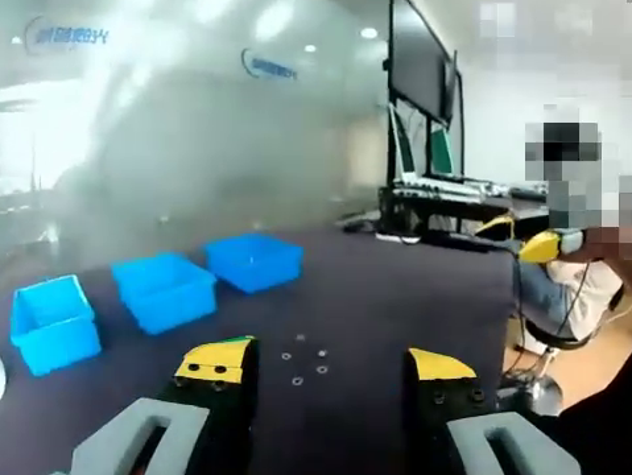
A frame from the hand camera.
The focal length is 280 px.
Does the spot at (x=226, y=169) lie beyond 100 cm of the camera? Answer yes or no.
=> No.
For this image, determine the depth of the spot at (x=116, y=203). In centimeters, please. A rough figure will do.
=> 52 cm.
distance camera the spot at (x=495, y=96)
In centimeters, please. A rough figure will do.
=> 248 cm.
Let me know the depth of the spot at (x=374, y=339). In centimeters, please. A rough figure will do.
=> 32 cm.
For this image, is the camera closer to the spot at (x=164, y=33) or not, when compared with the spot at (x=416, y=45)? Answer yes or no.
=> Yes.
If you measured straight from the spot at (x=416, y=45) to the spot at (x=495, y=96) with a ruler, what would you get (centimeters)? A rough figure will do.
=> 267 cm.
